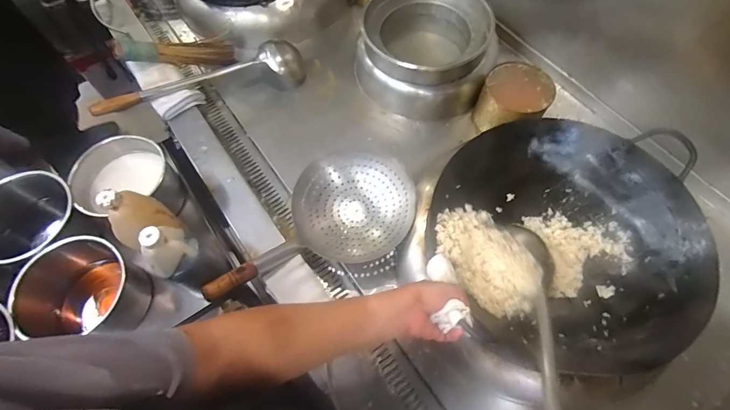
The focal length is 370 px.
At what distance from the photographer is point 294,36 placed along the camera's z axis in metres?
1.096

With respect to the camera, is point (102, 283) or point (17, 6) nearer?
point (102, 283)

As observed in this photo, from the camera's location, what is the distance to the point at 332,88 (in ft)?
3.268

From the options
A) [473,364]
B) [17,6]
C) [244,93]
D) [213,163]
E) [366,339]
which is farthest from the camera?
[17,6]

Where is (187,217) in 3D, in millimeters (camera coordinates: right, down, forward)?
(-386, 27, 809)

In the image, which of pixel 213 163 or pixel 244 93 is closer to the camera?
pixel 213 163

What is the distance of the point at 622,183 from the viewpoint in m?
0.689

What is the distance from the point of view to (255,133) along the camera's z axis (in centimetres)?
96.2

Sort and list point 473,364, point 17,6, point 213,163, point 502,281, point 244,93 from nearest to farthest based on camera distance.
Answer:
1. point 502,281
2. point 473,364
3. point 213,163
4. point 244,93
5. point 17,6

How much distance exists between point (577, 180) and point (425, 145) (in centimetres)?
36.6

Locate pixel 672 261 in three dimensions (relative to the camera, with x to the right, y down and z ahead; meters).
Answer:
(0.506, 0.093, 0.613)

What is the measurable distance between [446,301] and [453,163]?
0.893 ft

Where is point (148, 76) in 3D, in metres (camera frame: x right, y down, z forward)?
(-0.538, -0.320, 0.925)

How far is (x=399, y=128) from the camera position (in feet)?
3.190

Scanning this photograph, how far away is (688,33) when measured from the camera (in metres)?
0.726

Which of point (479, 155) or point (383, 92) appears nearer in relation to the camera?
point (479, 155)

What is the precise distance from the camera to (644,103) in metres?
0.867

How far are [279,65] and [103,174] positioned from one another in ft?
1.579

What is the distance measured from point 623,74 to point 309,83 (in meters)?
0.776

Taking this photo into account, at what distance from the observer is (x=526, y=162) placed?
0.741 meters

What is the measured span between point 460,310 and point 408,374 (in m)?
0.261

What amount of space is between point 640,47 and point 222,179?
0.968m

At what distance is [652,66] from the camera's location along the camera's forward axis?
81.8 centimetres
